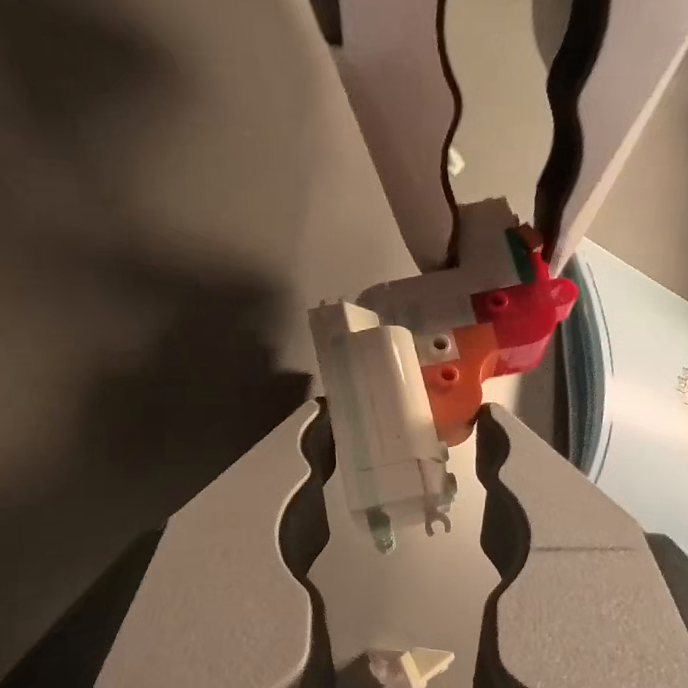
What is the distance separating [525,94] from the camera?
267mm

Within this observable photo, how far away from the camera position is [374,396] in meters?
0.130

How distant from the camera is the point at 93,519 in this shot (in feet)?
0.440

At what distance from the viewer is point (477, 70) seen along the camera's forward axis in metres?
0.254

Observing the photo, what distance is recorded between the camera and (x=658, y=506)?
0.701 ft

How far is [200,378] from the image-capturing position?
157 millimetres

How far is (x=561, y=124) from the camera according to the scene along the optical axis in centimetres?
14.7
